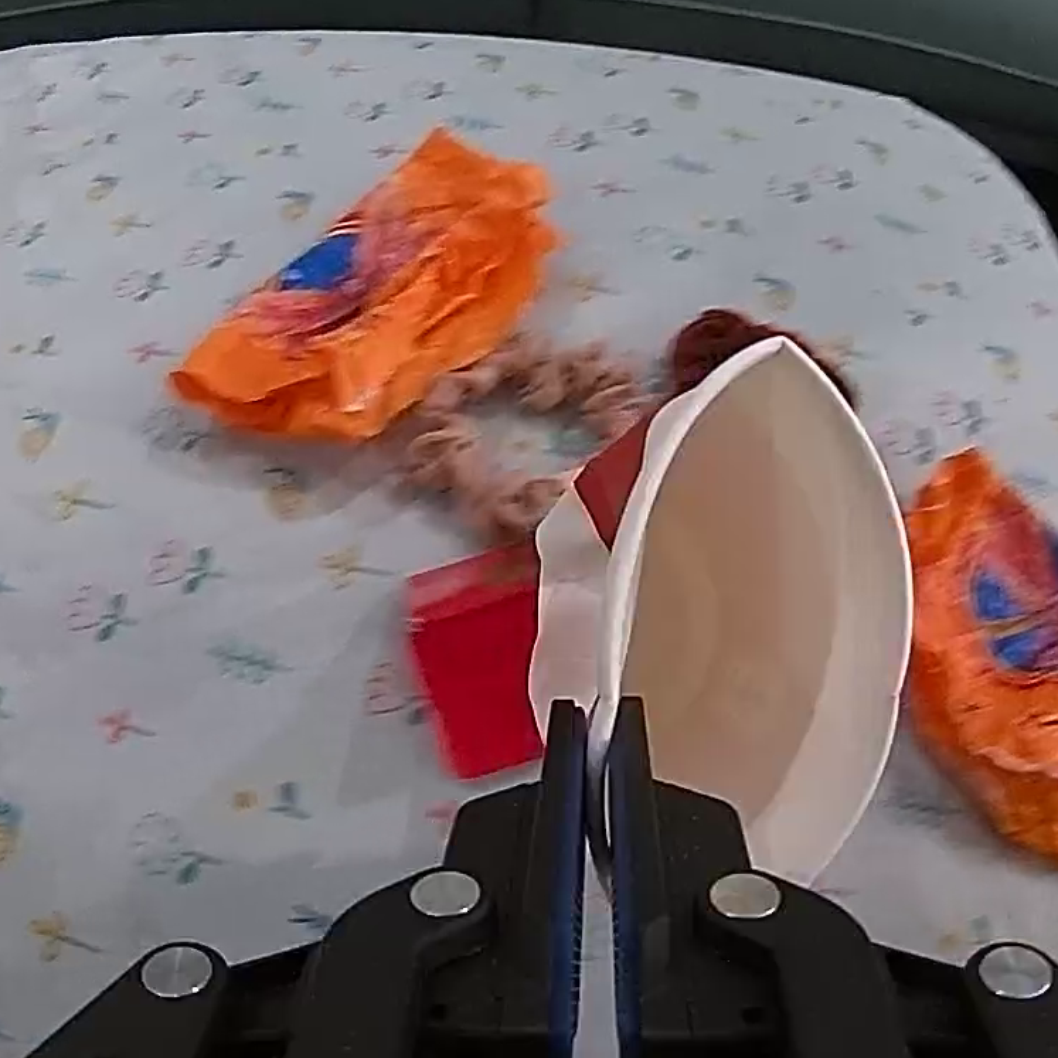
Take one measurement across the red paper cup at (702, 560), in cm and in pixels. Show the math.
Real size ≈ 6.4 cm
Edges: (576, 482), (903, 685)
Apparent size = √((903 − 576)² + (685 − 482)²) = 385 px
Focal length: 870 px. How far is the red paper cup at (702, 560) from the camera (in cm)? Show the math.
Depth = focal length × real size ÷ apparent size = 870 × 6.4 ÷ 385 = 14.5 cm
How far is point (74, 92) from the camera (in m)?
0.357
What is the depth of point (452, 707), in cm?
20.9
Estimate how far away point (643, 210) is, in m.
0.342
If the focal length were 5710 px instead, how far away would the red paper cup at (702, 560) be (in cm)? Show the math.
Depth = focal length × real size ÷ apparent size = 5710 × 6.4 ÷ 385 = 94.9 cm
